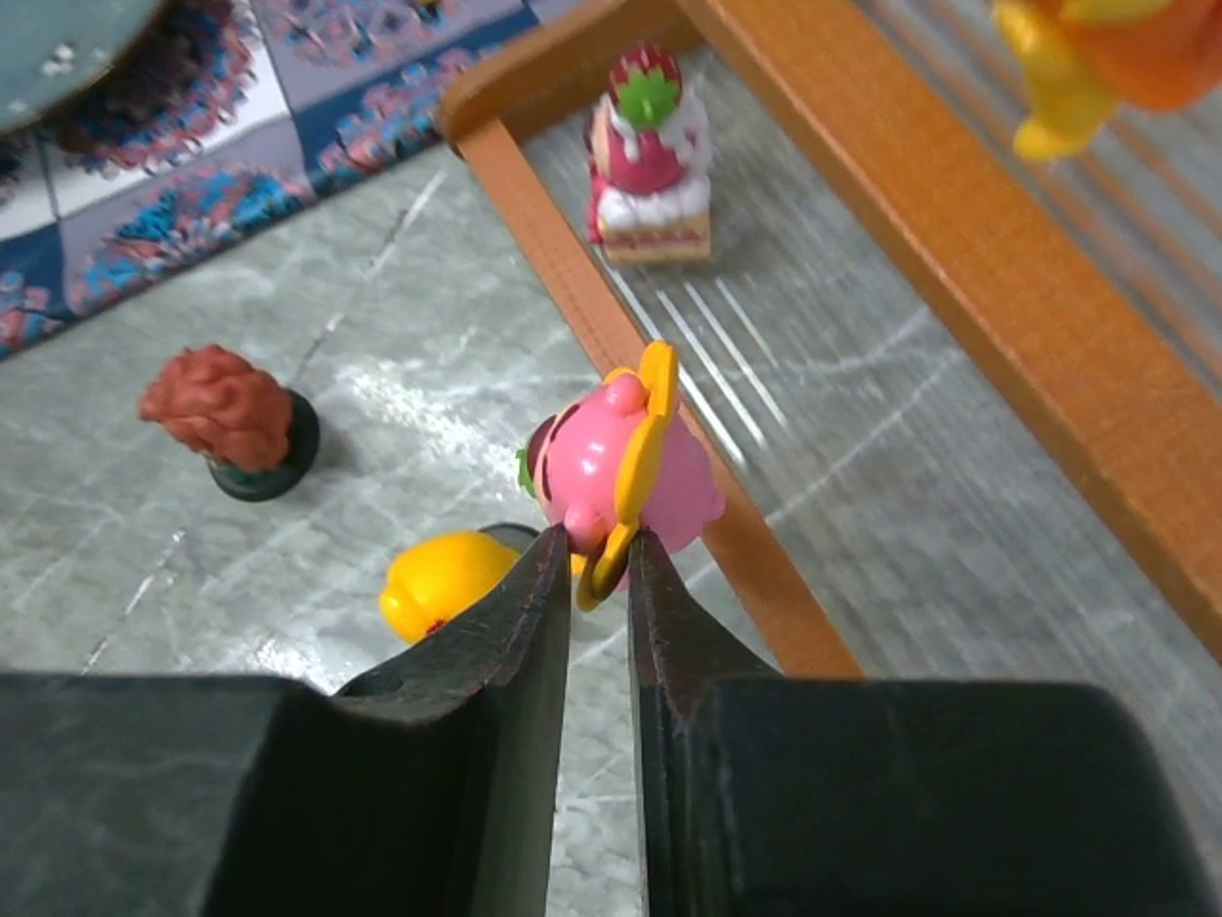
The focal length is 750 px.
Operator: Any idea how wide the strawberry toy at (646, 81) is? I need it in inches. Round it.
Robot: 1
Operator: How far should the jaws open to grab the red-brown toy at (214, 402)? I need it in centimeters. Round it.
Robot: 3
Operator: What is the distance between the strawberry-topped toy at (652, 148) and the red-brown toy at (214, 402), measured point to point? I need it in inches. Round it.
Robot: 6
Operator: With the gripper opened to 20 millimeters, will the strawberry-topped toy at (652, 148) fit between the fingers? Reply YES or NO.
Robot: NO.
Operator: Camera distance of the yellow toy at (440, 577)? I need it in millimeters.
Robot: 212
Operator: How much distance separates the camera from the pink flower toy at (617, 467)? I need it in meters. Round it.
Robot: 0.14
